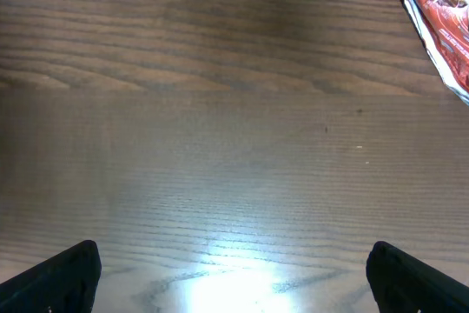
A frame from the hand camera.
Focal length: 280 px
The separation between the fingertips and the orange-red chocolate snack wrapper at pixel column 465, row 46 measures 32.0 centimeters.
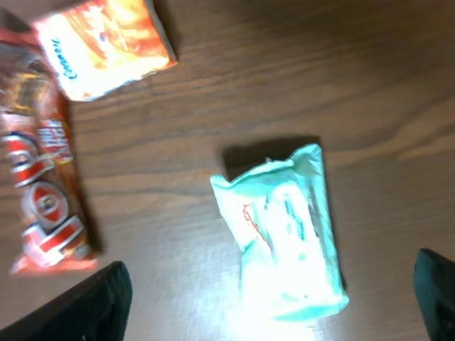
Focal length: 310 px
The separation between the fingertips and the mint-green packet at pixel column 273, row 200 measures 10.3 centimeters.
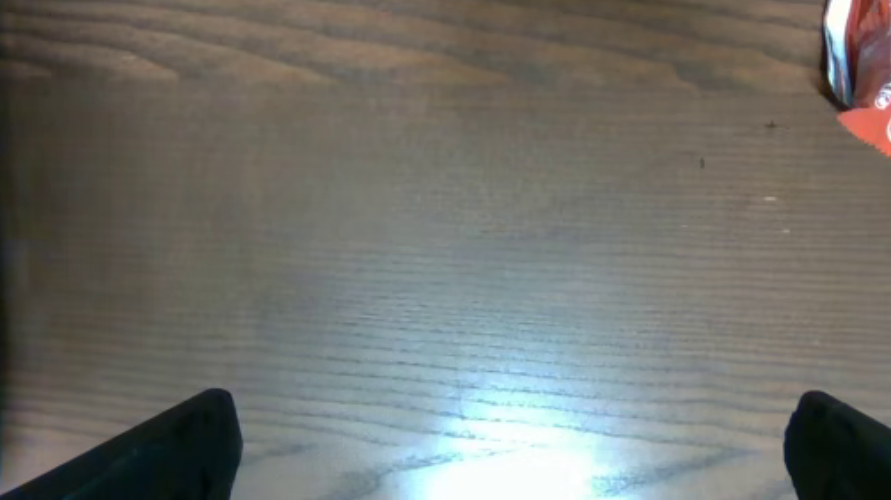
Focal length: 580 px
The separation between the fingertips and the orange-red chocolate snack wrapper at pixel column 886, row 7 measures 28.5 centimeters.
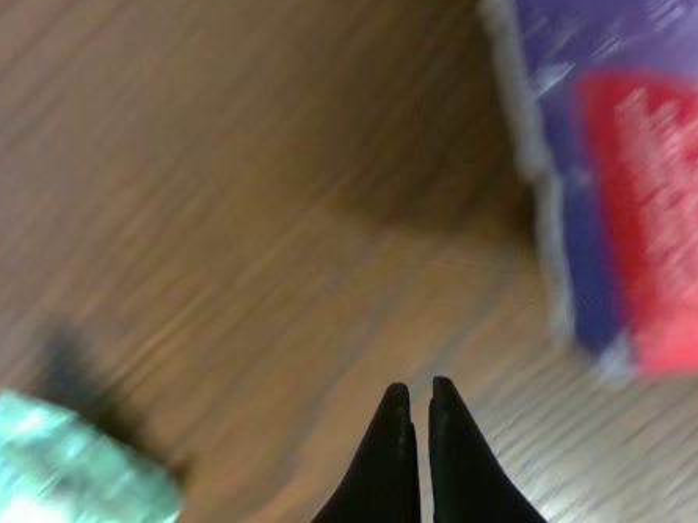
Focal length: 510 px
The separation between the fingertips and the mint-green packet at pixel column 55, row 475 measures 15.4 centimeters.
